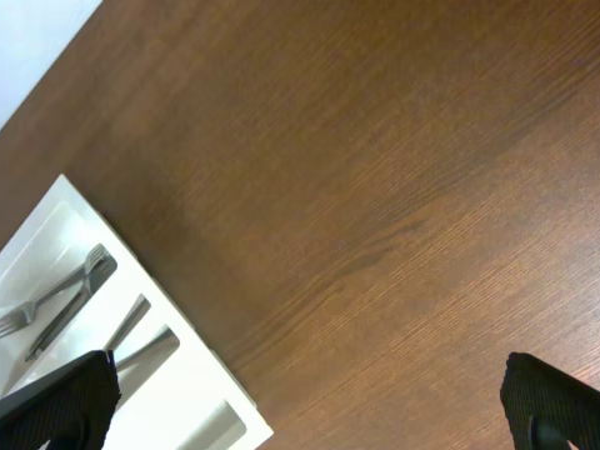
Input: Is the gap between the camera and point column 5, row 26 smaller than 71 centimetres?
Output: Yes
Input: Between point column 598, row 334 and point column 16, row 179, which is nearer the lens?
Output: Point column 598, row 334
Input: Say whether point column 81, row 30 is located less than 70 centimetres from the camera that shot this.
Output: Yes
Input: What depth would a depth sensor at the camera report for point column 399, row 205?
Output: 37.8 centimetres
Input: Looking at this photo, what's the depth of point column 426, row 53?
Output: 36.6 centimetres
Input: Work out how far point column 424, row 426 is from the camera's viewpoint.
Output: 37.7 centimetres
